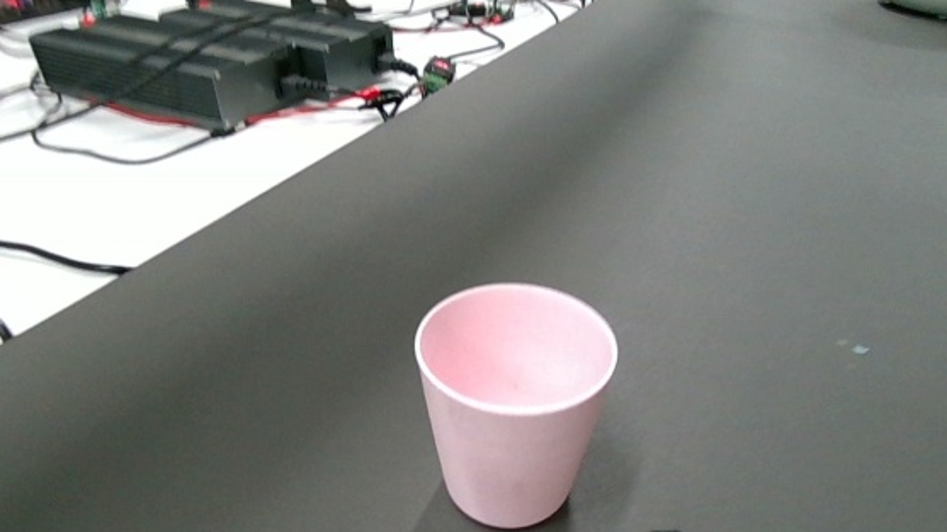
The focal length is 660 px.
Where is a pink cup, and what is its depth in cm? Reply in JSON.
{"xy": [517, 359], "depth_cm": 28.7}
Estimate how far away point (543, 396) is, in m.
0.294
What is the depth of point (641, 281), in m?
0.432
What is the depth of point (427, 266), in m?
0.438
